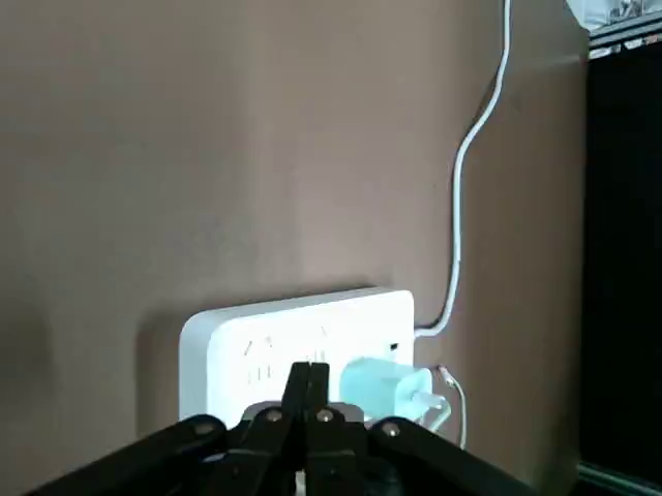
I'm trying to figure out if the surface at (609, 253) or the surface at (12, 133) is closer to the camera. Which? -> Should be the surface at (12, 133).
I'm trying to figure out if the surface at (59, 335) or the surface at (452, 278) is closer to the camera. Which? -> Should be the surface at (59, 335).
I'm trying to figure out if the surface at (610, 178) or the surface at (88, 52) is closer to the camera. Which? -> Should be the surface at (88, 52).
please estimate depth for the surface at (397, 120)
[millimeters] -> Close to 348 millimeters.
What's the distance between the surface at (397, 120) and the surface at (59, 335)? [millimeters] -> It comes to 292 millimeters.
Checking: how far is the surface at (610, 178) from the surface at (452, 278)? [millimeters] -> Approximately 847 millimeters.
